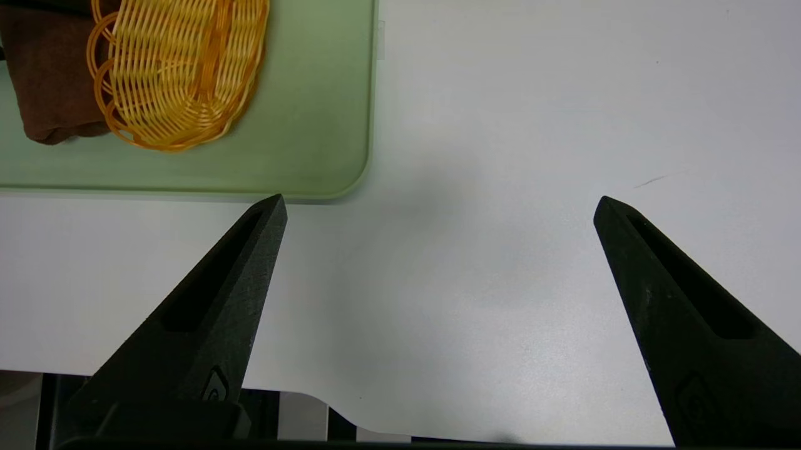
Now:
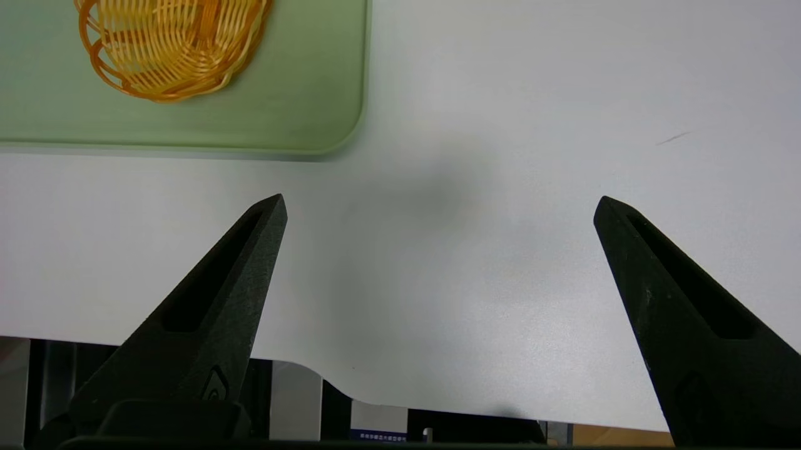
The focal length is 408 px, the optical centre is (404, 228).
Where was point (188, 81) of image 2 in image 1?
[193, 132]
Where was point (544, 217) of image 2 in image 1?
[529, 243]
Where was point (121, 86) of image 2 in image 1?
[133, 140]
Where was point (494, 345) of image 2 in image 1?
[489, 368]
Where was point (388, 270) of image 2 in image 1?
[385, 301]
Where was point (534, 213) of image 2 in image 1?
[519, 240]
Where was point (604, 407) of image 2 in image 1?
[597, 424]
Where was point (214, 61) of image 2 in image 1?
[214, 112]
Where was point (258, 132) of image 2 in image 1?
[258, 176]
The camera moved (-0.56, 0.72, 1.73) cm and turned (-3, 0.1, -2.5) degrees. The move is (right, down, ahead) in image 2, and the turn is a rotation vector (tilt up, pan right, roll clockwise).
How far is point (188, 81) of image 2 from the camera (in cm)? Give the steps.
Same point in image 1: (193, 132)
Lens distortion: small
With the camera's turn undone = (193, 132) rotated by (3, -0.1, 2.5) degrees = (194, 100)
Parallax in y = 100 - 81 = 19 px
Pixels from centre = 100 - 228 = -128 px
Depth = (focal length * move down - pixels from centre * move ahead) / parallax = (408 * 0.72 - (-128) * 1.73) / 19 = (293.76 - (-221.44)) / 19 = 515.2 / 19 = 27.1 cm
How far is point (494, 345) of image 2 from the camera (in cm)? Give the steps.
Same point in image 1: (489, 368)
Lens distortion: small
With the camera's turn undone = (489, 368) rotated by (3, -0.1, 2.5) degrees = (481, 348)
Parallax in x = 481 - 494 = -13 px
Pixels from centre = 481 - 404 = 77 px
Depth = (focal length * move right - pixels from centre * move ahead) / parallax = (408 * (-0.56) - 77 * 1.73) / (-13) = (-228.48 - 133.21) / (-13) = -361.69 / (-13) = 27.8 cm
